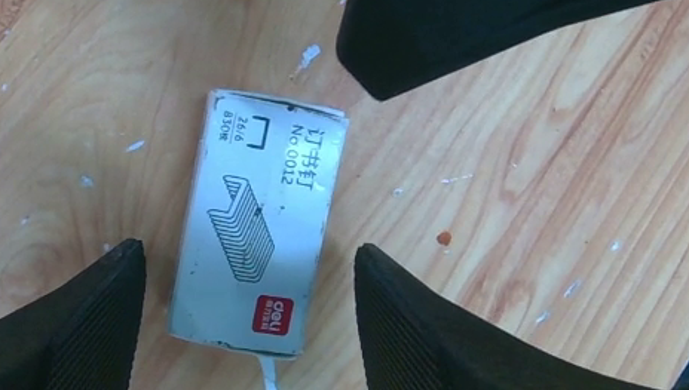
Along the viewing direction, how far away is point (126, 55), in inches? 5.6 inches
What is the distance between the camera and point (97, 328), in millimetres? 101 millimetres
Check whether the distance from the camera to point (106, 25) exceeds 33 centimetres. no
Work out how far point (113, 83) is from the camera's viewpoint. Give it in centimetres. 14.1 centimetres
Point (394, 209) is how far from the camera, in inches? 6.5 inches
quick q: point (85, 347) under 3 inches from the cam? no
